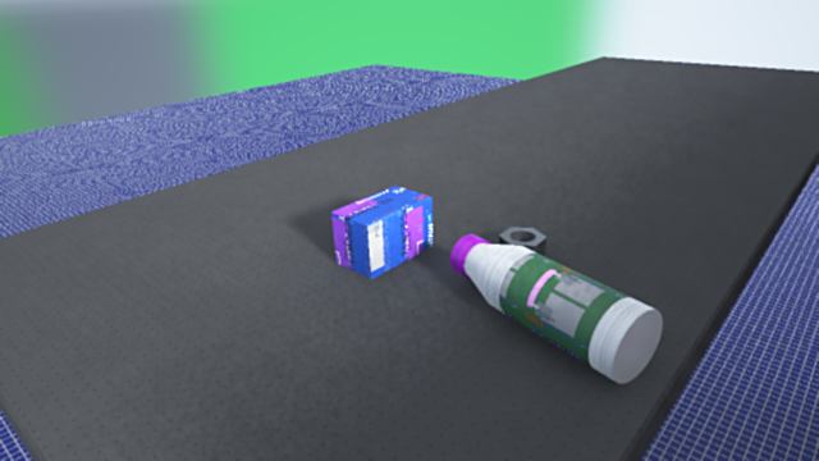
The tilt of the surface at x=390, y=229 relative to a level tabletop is 90 deg.
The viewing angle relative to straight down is 65 deg.
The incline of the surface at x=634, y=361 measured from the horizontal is 90 deg.
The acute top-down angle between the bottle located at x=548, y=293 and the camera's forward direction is 35 deg.
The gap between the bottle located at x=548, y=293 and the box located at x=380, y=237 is 52 mm.
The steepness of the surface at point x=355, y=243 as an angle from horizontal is 90 deg.
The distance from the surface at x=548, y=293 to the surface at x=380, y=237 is 140 mm.
